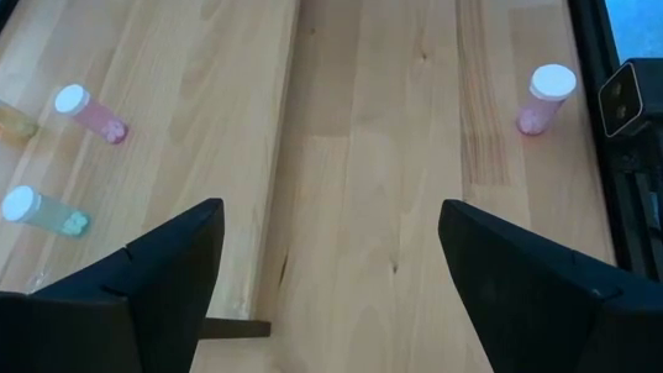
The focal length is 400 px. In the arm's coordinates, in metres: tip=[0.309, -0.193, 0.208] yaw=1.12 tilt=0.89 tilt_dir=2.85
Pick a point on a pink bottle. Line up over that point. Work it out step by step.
Pink bottle: pixel (74, 103)
Spot straight below the gripper: (366, 325)
Offset right in the picture: about -0.212 m
Offset up in the picture: about 0.158 m
Picture right, in the arm's axes = (cos(yaw), sin(yaw)) = (cos(1.12), sin(1.12)) = (0.436, 0.900)
Picture up, in the arm's axes = (-sin(yaw), cos(yaw)) = (-0.900, 0.436)
Move = offset right * picture right + offset up * picture up = -0.212 * (0.436, 0.900) + 0.158 * (-0.900, 0.436) = (-0.235, -0.122) m
Goal = tip + move = (0.309, -0.193) + (-0.235, -0.122) = (0.074, -0.315) m
Length of the move = sqrt((-0.235)^2 + (-0.122)^2) = 0.265 m
Lined up already (within 0.02 m)? 0.265 >= 0.02, so no
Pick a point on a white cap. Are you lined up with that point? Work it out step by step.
White cap: pixel (552, 87)
Spot straight below the gripper: (366, 325)
Offset right in the picture: about 0.141 m
Offset up in the picture: about 0.137 m
Picture right, in the arm's axes = (cos(yaw), sin(yaw)) = (cos(1.12), sin(1.12)) = (0.436, 0.900)
Picture up, in the arm's axes = (-sin(yaw), cos(yaw)) = (-0.900, 0.436)
Move = offset right * picture right + offset up * picture up = 0.141 * (0.436, 0.900) + 0.137 * (-0.900, 0.436) = (-0.062, 0.187) m
Goal = tip + move = (0.309, -0.193) + (-0.062, 0.187) = (0.247, -0.006) m
Length of the move = sqrt((-0.062)^2 + 0.187^2) = 0.197 m
Lined up (within 0.02 m)? 0.197 >= 0.02, so no
